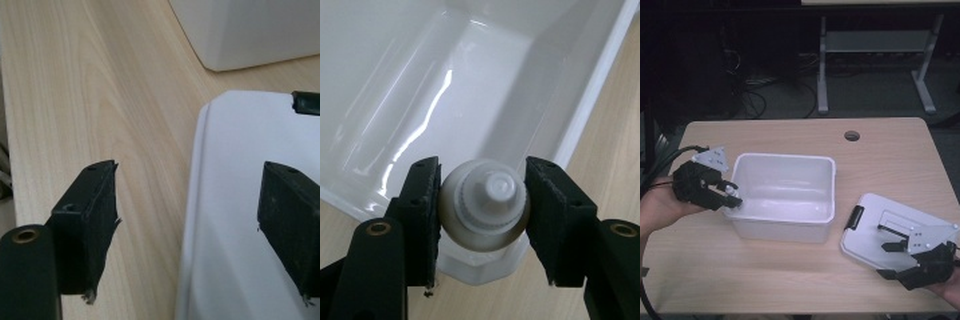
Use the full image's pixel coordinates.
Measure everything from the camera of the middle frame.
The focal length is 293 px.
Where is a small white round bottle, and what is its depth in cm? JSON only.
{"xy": [484, 202], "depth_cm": 8.0}
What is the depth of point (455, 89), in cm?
29.6
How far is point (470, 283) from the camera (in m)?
0.13
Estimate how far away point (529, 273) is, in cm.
24.9
